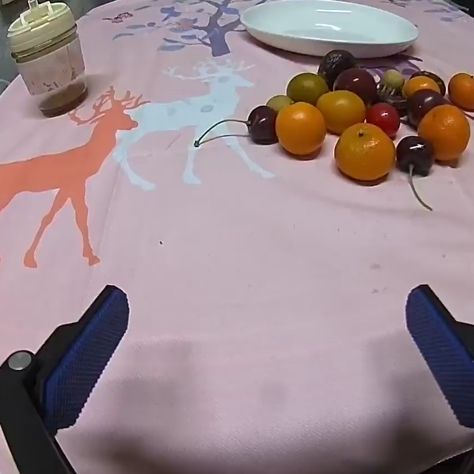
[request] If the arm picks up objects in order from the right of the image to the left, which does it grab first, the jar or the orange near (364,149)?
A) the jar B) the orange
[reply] B
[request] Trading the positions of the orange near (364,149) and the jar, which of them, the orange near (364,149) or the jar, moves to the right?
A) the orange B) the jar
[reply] B
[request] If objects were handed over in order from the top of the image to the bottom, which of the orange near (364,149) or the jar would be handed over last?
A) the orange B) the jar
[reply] A
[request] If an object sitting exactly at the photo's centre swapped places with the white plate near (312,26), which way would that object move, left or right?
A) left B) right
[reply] B
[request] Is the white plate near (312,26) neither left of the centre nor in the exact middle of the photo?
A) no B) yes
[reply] B
